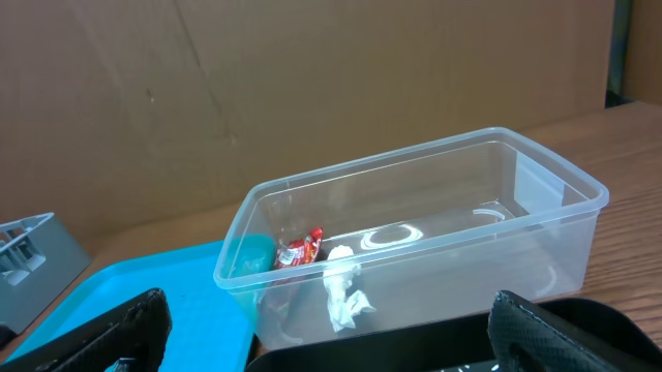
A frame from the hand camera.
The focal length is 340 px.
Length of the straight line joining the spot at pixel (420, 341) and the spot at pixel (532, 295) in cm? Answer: 11.4
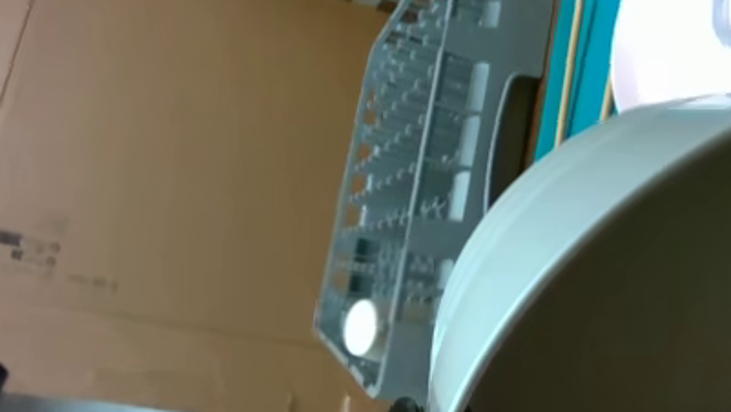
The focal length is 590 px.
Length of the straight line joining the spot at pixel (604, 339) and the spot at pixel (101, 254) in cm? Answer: 103.6
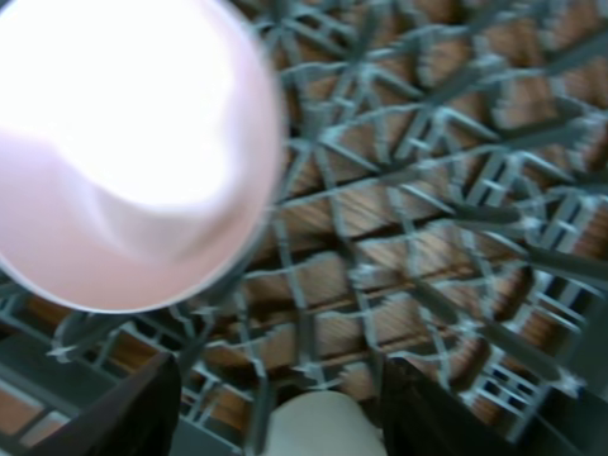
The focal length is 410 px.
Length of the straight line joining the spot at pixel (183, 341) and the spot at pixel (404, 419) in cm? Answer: 21.0
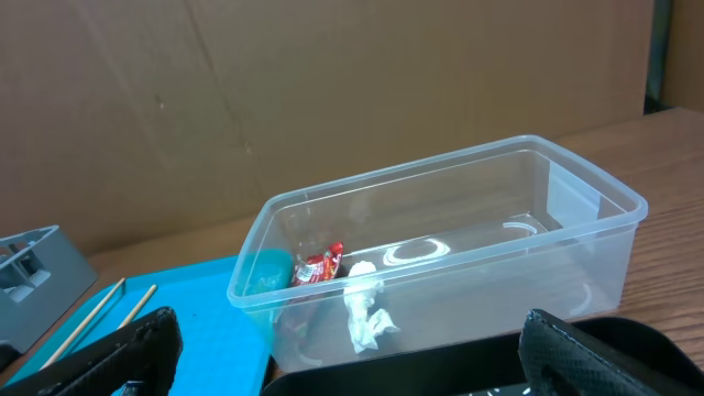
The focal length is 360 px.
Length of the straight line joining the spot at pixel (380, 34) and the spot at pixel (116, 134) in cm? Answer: 45.2
